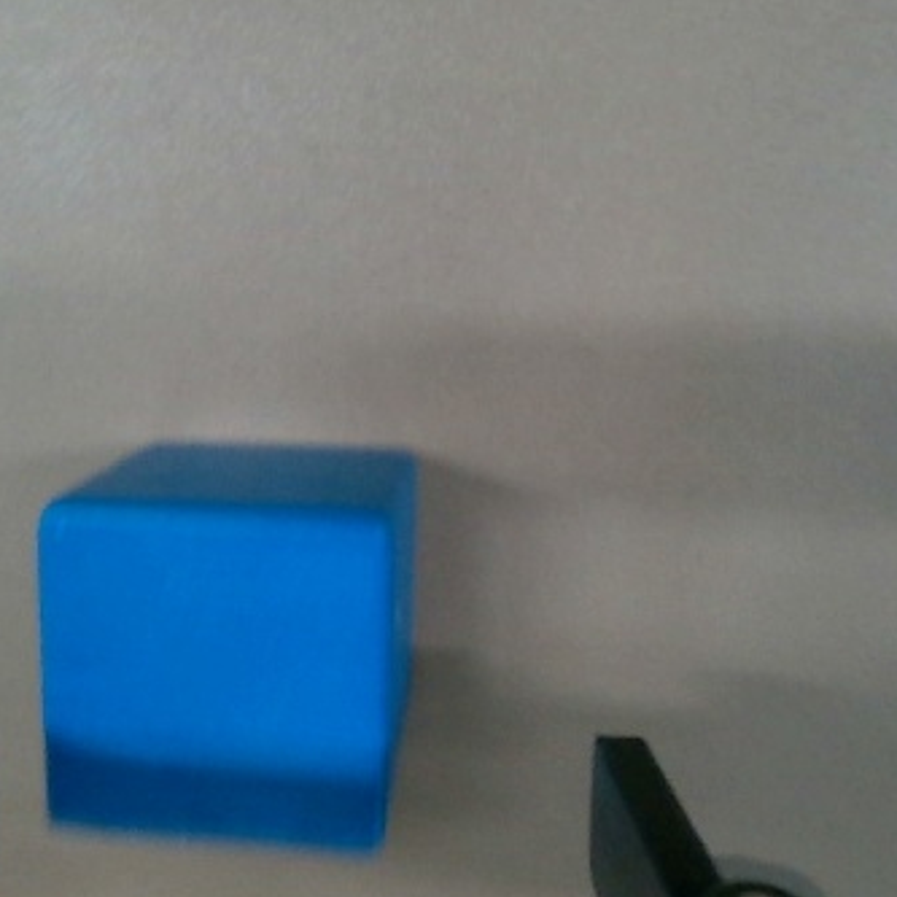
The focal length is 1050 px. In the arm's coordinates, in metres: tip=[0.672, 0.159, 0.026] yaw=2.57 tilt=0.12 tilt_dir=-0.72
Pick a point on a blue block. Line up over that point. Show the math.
Blue block: pixel (222, 639)
Going straight down, the gripper lands at: (301, 763)
Gap right in the picture ≈ -0.006 m
Gap up in the picture ≈ 0.028 m
Picture right, in the arm's axes = (cos(yaw), sin(yaw)) = (cos(2.57), sin(2.57)) = (-0.841, 0.541)
Picture up, in the arm's axes = (-sin(yaw), cos(yaw)) = (-0.541, -0.841)
Move = gap right × picture right + gap up × picture up = -0.006 × (-0.841, 0.541) + 0.028 × (-0.541, -0.841) = (-0.010, -0.027) m
Target = tip + move = (0.672, 0.159) + (-0.010, -0.027) = (0.662, 0.132) m
Distance to move = √((-0.010)² + (-0.027)²) = 0.029 m
Lined up before the move (within 0.02 m)? 0.029 ≥ 0.02, so no
